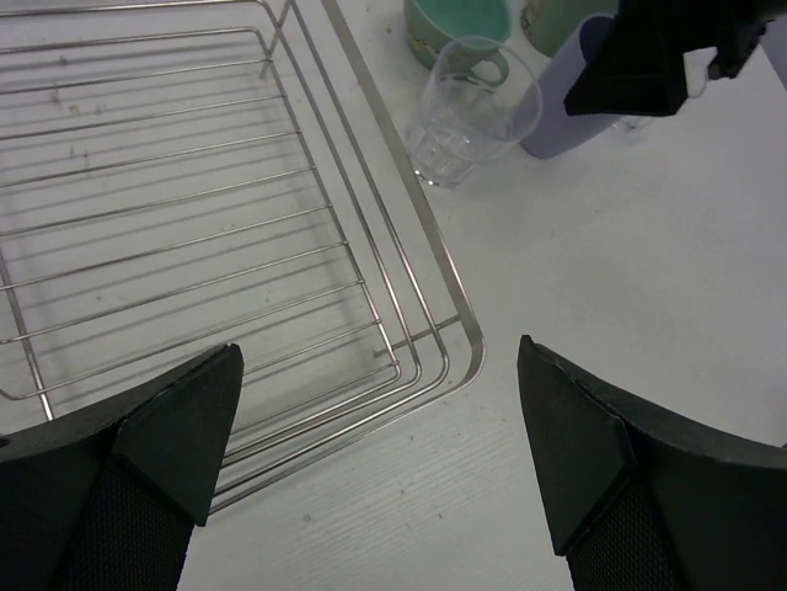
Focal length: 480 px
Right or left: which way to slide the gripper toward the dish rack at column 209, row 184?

left

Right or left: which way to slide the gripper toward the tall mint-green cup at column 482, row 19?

right

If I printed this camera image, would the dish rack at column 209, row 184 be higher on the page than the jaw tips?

yes

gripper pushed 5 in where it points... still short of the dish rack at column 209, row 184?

yes

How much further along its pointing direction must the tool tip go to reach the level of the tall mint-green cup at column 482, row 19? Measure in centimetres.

37.4 cm

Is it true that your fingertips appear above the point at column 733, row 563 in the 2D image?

yes

